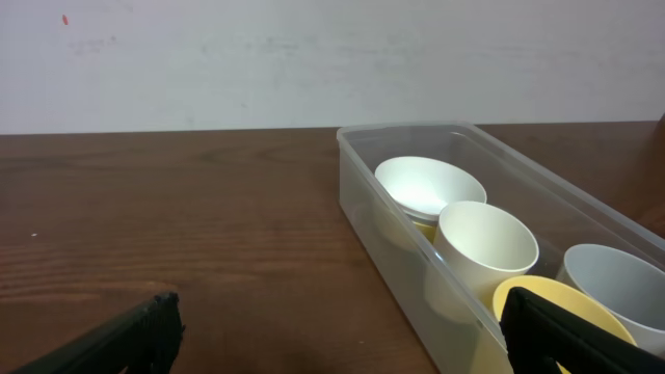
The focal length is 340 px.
The translucent white cup at x=615, y=276 lies at roughly 10.0 inches from the camera.
Aligning the TCP with the translucent white cup at x=615, y=276 requires a shift to the right.
